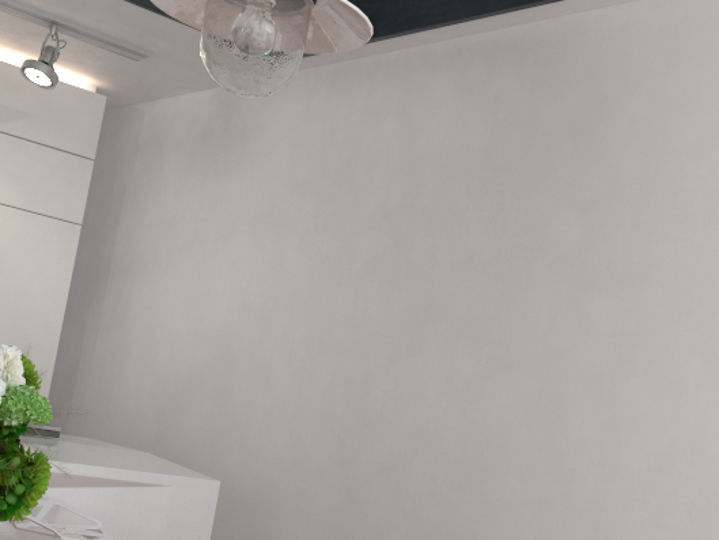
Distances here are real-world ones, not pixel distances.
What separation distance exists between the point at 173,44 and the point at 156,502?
79.3 inches

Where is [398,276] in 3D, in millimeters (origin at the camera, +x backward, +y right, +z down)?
(-4197, 138, 24)

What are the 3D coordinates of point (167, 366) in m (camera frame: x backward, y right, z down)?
(-5.30, -0.84, 0.42)

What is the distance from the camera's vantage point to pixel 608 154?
357cm

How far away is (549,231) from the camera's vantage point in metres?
3.68

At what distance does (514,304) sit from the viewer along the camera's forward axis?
3.73 metres

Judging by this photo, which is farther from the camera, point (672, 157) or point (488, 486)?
point (488, 486)

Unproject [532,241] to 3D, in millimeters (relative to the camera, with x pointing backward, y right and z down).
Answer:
(-3732, 536, -88)

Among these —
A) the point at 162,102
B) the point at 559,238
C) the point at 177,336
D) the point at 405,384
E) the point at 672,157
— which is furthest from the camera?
the point at 162,102

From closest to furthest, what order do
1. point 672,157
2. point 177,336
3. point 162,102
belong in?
point 672,157
point 177,336
point 162,102

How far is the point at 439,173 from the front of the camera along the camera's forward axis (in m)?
4.15

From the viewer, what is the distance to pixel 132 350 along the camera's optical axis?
5575mm

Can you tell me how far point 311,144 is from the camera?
479cm

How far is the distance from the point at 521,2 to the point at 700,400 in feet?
4.66

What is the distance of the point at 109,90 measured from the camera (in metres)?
5.89

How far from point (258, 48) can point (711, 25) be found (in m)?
1.91

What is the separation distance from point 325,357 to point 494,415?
92 cm

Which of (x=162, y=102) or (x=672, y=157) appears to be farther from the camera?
(x=162, y=102)

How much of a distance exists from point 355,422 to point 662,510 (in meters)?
1.35

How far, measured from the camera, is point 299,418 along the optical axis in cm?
447

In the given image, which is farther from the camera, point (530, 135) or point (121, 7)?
point (121, 7)

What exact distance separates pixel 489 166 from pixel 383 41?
75 centimetres

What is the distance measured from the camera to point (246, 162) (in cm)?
515
